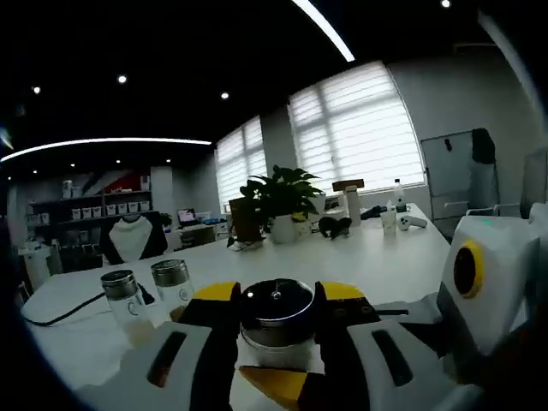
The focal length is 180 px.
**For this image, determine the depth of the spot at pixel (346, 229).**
0.71 m

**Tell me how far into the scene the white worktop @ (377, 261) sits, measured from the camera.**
0.39 m

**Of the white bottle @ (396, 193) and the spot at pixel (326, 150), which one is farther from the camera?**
The spot at pixel (326, 150)

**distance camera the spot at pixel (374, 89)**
1.76 m

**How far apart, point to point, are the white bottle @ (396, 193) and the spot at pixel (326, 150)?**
1.66 m

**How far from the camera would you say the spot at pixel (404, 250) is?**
0.41 m

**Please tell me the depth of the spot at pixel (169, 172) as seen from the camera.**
4.50 m

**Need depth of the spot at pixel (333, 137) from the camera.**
2.27 m

